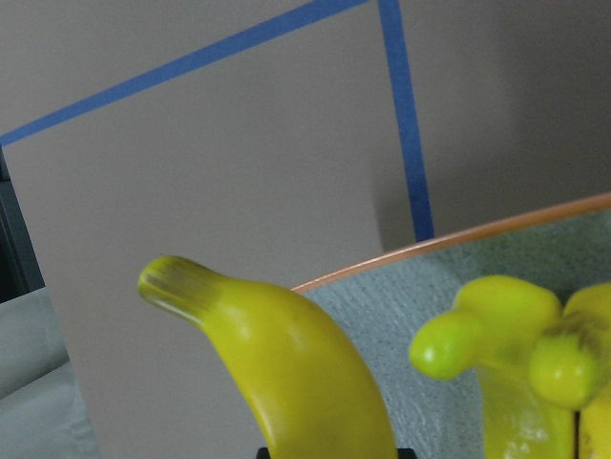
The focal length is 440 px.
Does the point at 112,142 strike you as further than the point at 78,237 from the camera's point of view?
No

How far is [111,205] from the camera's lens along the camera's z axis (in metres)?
0.358

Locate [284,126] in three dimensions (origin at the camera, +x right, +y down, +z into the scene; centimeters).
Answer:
(-1.2, -6.0, 25.5)

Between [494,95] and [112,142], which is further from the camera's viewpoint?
[112,142]

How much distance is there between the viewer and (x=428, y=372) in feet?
0.374

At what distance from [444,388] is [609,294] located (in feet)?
0.350

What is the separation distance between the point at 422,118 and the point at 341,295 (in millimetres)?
94

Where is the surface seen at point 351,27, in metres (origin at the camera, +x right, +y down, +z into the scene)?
(0.023, -0.101, 0.220)

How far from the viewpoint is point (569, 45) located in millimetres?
177

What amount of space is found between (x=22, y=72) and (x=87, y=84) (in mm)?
87

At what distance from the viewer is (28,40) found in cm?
35.5

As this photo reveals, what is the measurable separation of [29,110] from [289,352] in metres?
0.373

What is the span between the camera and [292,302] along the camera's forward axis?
135mm

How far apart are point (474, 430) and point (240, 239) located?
175 millimetres

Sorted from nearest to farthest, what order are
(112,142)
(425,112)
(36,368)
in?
(425,112) → (112,142) → (36,368)

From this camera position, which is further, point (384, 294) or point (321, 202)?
point (321, 202)

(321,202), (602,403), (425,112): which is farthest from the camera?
(321,202)

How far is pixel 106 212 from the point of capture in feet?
1.193

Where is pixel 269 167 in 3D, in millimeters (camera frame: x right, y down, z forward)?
(-22, -38, 268)

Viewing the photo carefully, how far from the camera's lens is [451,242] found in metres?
0.164

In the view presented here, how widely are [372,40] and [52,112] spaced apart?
0.284m

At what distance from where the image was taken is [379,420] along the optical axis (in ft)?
0.423

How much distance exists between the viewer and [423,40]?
205 millimetres
